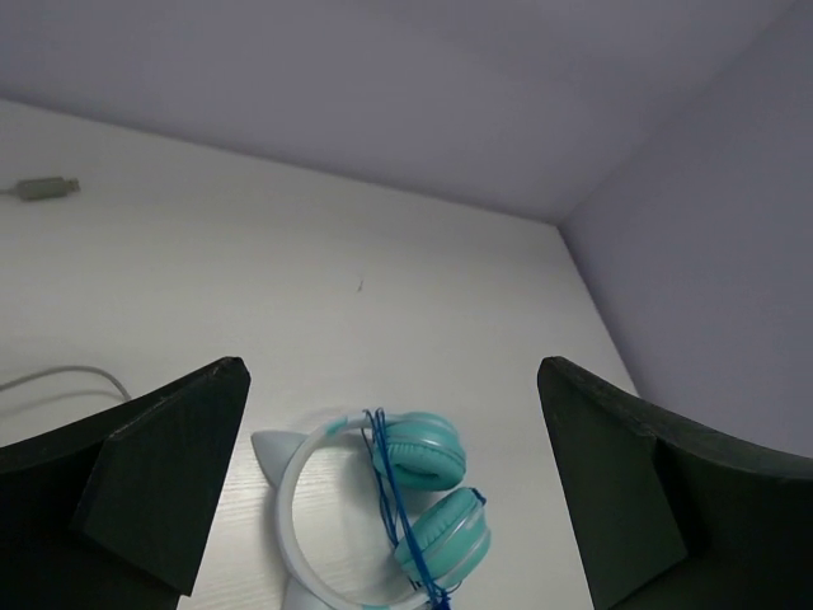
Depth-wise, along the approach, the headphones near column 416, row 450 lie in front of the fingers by 9.8 centimetres.
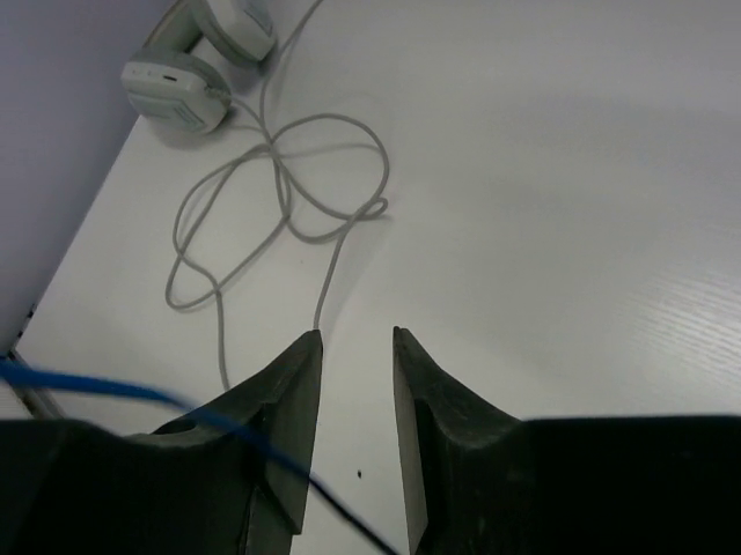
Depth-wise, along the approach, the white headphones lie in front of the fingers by 33.6 centimetres.
